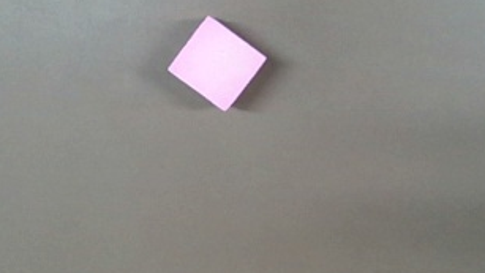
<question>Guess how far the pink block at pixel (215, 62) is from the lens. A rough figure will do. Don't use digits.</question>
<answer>Twenty-one inches</answer>
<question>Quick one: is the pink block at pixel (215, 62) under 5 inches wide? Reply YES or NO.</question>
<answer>YES</answer>
